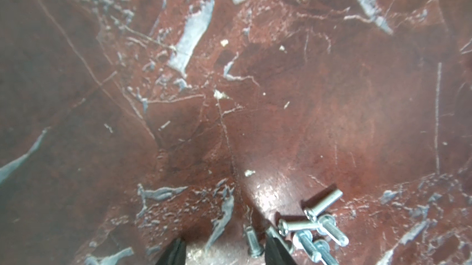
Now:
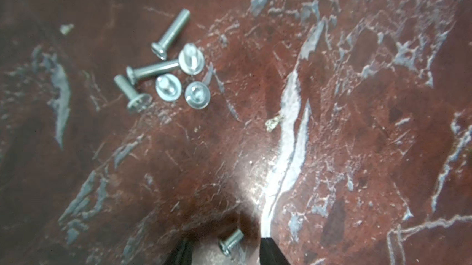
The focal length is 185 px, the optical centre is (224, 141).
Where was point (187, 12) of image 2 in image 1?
[340, 192]
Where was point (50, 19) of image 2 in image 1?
[242, 163]
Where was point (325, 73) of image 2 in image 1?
[412, 258]
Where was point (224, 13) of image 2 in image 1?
[361, 196]
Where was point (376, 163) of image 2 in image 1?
out of view
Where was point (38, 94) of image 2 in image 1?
[208, 212]
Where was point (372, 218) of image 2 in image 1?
out of view
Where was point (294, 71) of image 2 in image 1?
[391, 250]
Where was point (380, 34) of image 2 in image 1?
[462, 242]
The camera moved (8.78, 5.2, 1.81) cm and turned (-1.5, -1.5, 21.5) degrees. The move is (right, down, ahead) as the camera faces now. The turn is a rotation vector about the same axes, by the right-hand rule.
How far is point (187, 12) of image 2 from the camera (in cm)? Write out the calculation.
Match in image 1: (340, 192)
Lens distortion: small, but non-square pixels can throw off triangulation
Depth by eye ≈ 8.1 cm
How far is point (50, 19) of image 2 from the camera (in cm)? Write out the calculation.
Match in image 1: (242, 163)
Lens distortion: small, but non-square pixels can throw off triangulation
Depth by eye ≈ 7.7 cm
